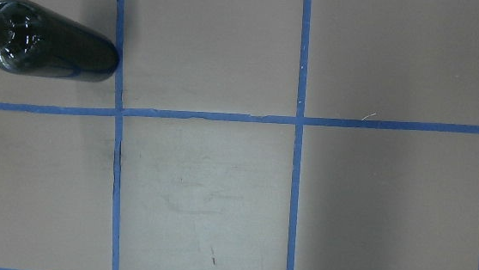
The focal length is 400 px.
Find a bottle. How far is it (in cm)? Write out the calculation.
Location: (27, 39)
Endpoints: (39, 76), (46, 8)
Span in pixels = √((46 - 39)² + (76 - 8)²) = 68 px
Actual span ≈ 6.5 cm
Distance = focal length · actual span / span in pixels = 400 · 6.5 / 68 = 38.2 cm
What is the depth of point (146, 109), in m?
0.527
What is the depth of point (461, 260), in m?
0.500
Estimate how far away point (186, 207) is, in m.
0.533
